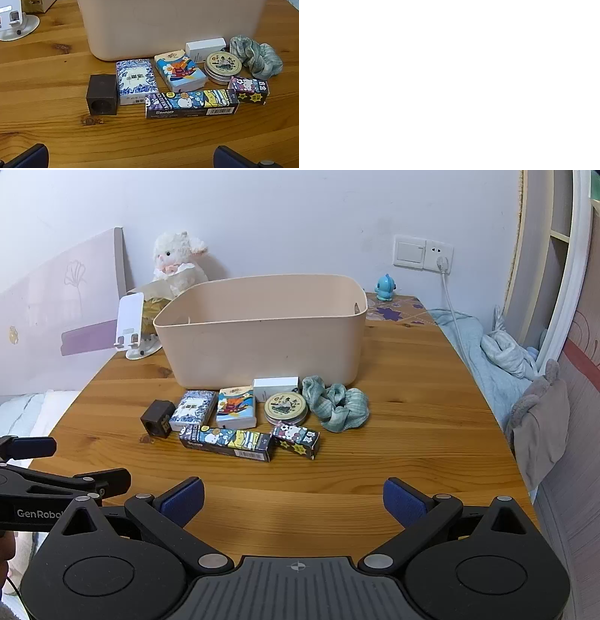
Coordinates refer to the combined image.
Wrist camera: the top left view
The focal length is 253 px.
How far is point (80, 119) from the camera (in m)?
0.300
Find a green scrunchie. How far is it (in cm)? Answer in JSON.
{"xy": [254, 57], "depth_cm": 30.8}
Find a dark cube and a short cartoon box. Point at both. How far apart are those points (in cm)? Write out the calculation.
Dark cube: at (101, 94), depth: about 28.4 cm
Short cartoon box: at (248, 90), depth: about 29.1 cm
Difference in the image plane: about 18.0 cm
Depth difference = 29.1 - 28.4 = 0.7 cm
Straight-line distance = sqrt(difference in the image plane^2 + depth difference^2) = sqrt(18.0^2 + 0.7^2) = 18.0 cm
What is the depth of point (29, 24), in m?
0.467
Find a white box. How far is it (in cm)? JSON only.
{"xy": [205, 48], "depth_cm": 34.5}
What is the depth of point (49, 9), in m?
0.516
